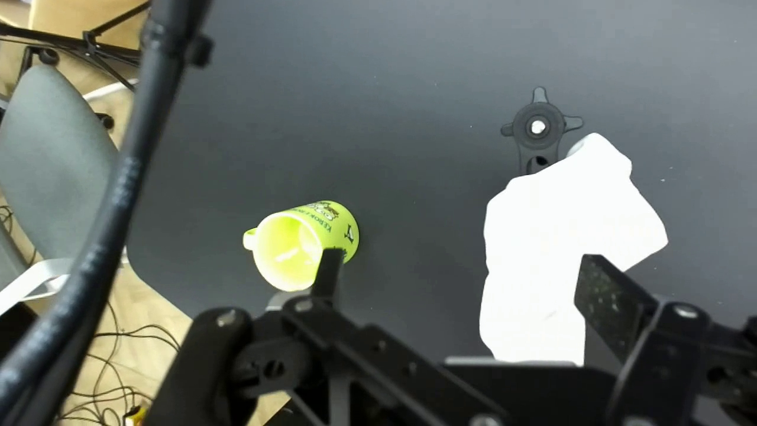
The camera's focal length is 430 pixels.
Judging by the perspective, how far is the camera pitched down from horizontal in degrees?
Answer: Approximately 66°
